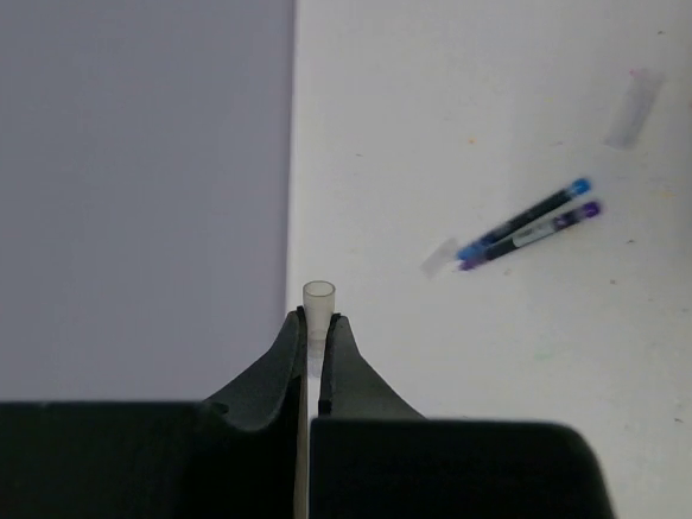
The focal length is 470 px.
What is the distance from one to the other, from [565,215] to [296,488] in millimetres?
284

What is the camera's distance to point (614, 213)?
283mm

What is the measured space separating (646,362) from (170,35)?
54.1cm

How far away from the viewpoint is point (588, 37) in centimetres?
29.4

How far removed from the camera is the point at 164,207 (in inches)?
20.83

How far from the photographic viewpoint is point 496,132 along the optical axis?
35.0 cm

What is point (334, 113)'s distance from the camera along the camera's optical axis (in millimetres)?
525

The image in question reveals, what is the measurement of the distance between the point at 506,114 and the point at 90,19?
16.51 inches

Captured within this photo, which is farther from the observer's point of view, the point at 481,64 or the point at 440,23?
the point at 440,23

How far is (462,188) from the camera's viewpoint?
37.8cm

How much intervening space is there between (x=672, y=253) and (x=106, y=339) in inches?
20.44

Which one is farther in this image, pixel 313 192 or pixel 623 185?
pixel 313 192

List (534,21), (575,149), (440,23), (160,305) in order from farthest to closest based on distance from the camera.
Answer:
(160,305)
(440,23)
(534,21)
(575,149)

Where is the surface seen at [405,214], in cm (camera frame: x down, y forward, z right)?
(-4.2, 43.4, 5.5)

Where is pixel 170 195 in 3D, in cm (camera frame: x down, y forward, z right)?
(-7.3, 53.2, -20.2)

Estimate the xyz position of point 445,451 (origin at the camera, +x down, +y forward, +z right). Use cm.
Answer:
(1.3, 3.2, 0.7)

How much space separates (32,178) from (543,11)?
1.545 feet

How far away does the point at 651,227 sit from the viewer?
0.875ft

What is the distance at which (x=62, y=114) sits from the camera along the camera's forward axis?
0.46 metres

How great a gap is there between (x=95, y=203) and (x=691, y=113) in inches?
20.05

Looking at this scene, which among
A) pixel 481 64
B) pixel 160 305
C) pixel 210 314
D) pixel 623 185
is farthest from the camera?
pixel 210 314

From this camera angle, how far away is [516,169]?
1.105ft

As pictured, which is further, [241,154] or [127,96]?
[241,154]
